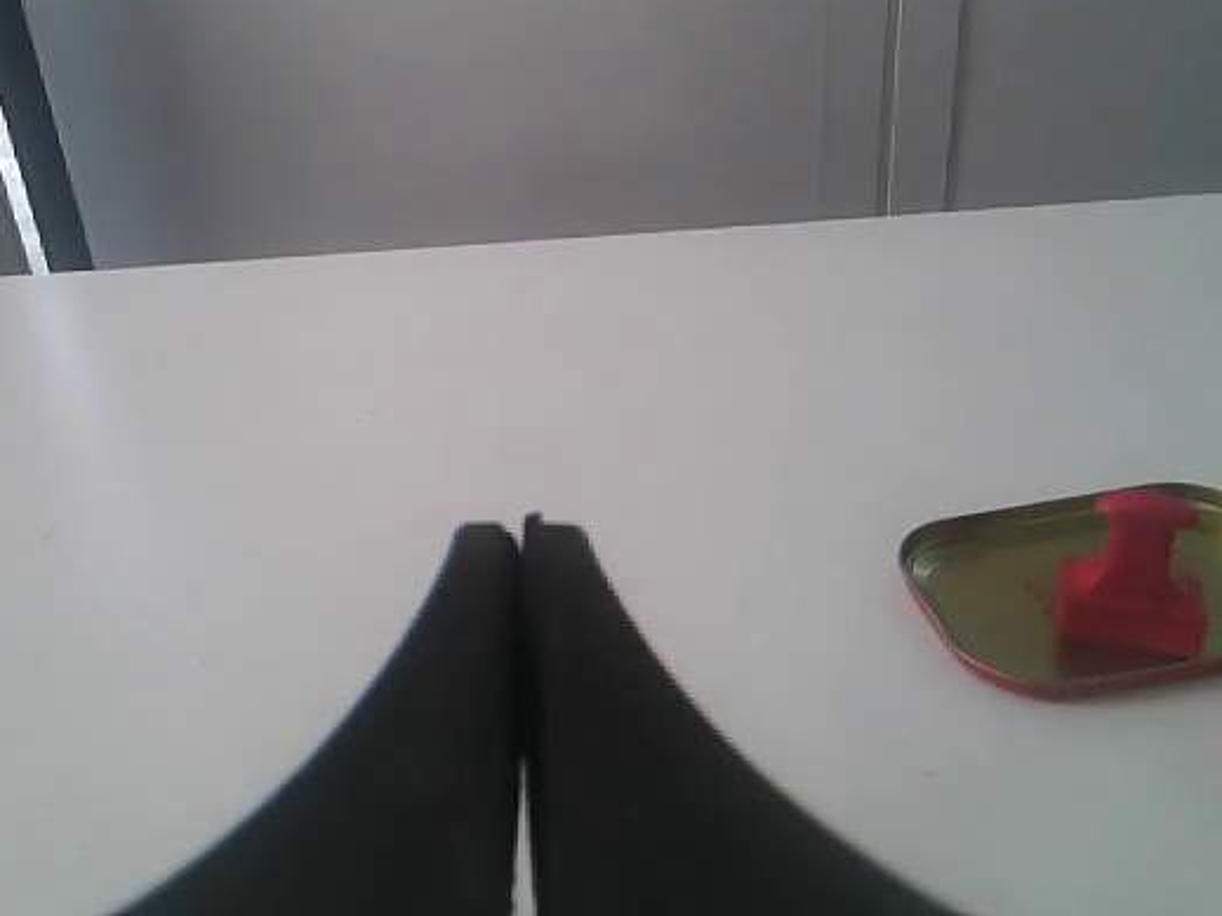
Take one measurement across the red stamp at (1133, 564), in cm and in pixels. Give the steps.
Physical size ≈ 5.5 cm
Edges: (1129, 654), (1137, 489)
Apparent size = sqrt((1137 - 1129)^2 + (654 - 489)^2) = 165 px
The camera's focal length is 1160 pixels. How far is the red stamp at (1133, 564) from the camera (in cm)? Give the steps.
Distance from the camera = focal length * physical size / apparent size = 1160 * 5.5 / 165 = 38.7 cm
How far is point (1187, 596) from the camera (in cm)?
36.7
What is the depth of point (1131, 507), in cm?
36.1
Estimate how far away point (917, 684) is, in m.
0.367
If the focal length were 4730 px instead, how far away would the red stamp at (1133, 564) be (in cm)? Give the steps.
Distance from the camera = focal length * physical size / apparent size = 4730 * 5.5 / 165 = 157.7 cm
